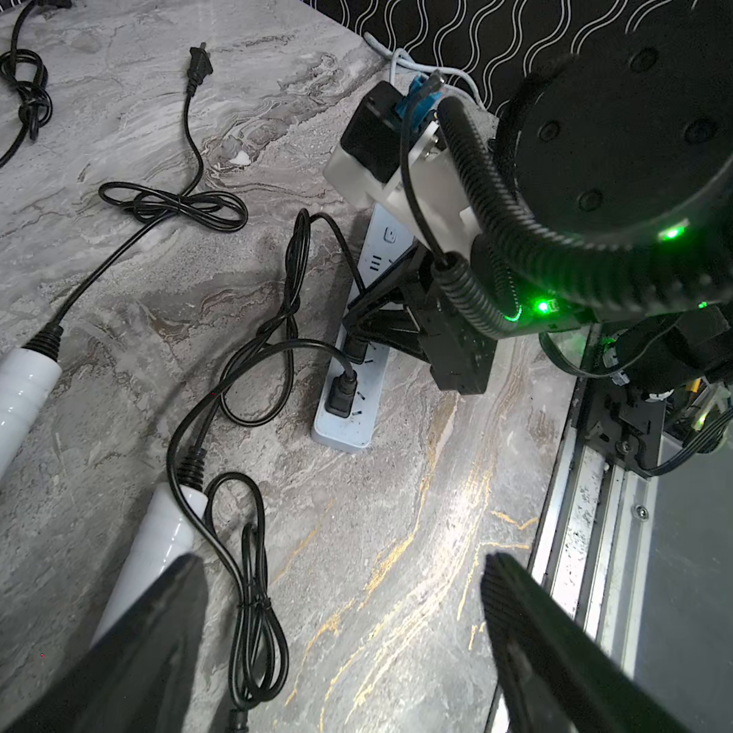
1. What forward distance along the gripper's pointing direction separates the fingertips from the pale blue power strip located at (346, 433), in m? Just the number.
0.180
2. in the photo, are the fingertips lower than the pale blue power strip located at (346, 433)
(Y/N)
Y
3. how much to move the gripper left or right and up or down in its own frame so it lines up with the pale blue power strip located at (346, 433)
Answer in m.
left by 0.001, down by 0.103
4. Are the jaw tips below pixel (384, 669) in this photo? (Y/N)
N
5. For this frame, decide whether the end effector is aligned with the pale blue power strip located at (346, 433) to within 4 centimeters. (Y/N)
N
